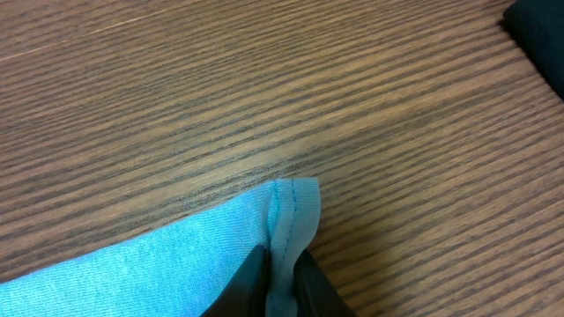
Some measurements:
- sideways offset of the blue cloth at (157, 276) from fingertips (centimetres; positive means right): -4
